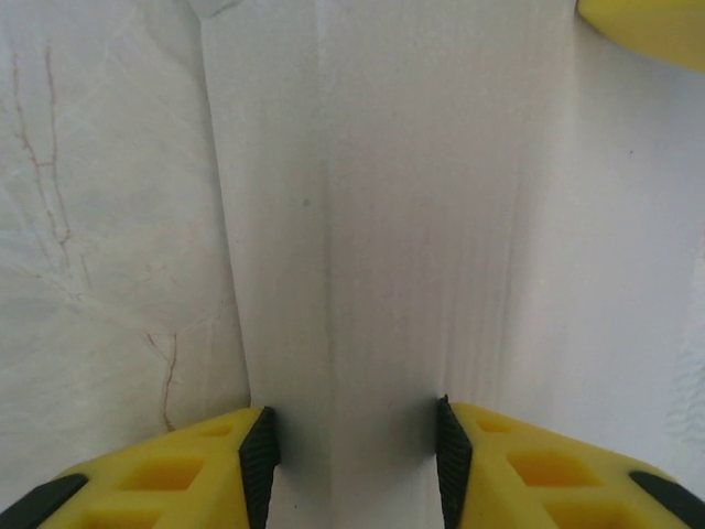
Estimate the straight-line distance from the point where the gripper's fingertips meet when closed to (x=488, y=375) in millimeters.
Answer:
34

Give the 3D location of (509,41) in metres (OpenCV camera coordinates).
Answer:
(0.028, -0.039, 0.075)

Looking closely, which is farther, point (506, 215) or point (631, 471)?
point (506, 215)

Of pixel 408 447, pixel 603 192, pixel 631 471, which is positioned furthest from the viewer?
pixel 603 192

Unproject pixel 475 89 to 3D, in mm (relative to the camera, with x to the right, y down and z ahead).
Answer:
(22, -30, 74)

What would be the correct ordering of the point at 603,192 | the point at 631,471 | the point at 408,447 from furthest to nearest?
1. the point at 603,192
2. the point at 408,447
3. the point at 631,471

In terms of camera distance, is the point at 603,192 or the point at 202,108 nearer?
the point at 202,108

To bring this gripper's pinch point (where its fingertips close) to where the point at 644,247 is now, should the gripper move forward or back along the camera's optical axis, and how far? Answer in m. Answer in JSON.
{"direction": "forward", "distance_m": 0.045}

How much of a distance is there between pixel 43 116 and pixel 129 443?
6.3cm

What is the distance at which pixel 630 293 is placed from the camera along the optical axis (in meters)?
0.14

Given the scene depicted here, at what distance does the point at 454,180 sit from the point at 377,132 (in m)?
0.02

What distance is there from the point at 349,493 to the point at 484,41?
85mm

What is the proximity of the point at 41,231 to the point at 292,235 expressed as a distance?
42 millimetres

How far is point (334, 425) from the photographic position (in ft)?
0.25

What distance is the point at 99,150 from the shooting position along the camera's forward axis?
0.07 meters

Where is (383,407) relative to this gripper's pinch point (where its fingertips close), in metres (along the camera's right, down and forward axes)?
(0.005, -0.009, -0.012)

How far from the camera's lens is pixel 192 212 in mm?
83

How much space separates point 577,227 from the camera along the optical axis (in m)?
0.11

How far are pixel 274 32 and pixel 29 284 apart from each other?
0.190 feet

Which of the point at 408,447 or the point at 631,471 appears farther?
the point at 408,447

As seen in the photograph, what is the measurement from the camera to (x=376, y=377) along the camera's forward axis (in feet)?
0.26

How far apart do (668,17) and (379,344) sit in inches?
2.76

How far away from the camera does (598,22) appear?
82 millimetres

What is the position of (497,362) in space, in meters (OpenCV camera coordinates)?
(0.035, 0.023, 0.102)

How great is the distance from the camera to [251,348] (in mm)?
89

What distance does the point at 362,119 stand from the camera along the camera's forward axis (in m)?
0.06

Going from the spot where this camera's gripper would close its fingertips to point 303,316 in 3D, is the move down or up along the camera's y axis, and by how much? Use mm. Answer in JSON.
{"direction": "up", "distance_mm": 27}
